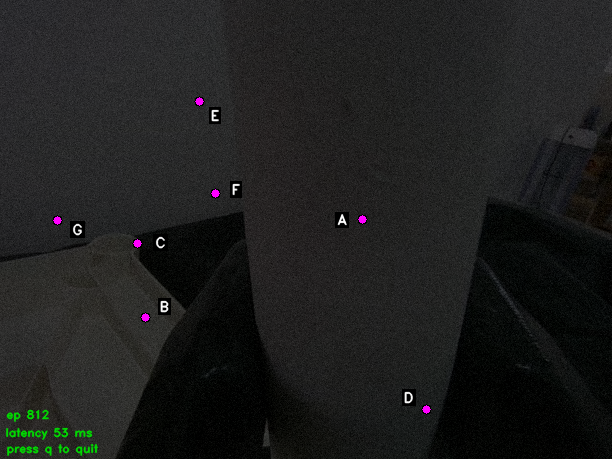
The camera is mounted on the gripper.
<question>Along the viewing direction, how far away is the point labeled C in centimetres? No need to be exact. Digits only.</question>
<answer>50</answer>
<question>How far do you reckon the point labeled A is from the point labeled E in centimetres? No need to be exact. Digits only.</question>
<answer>57</answer>
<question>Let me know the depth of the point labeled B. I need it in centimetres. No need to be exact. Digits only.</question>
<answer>39</answer>
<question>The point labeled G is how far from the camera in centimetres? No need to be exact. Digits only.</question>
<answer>49</answer>
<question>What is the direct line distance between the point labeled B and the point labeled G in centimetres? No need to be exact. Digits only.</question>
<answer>21</answer>
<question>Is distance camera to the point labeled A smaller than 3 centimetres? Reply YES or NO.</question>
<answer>NO</answer>
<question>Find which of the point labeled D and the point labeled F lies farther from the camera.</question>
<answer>point labeled F</answer>
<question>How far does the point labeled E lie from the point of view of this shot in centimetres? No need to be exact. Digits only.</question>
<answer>57</answer>
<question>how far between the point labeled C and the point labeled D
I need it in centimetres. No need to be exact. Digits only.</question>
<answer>50</answer>
